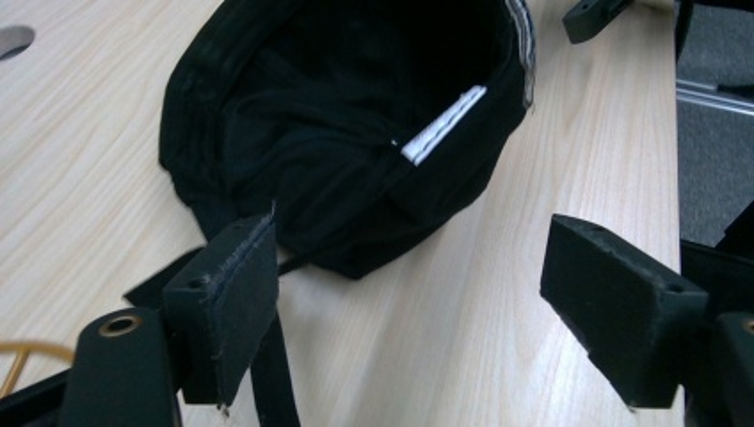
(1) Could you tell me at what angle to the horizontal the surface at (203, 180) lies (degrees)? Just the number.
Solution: 15
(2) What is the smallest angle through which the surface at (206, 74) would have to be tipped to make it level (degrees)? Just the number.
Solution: 45
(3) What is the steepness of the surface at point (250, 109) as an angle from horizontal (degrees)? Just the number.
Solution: 16
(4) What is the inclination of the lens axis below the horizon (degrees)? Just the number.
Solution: 60
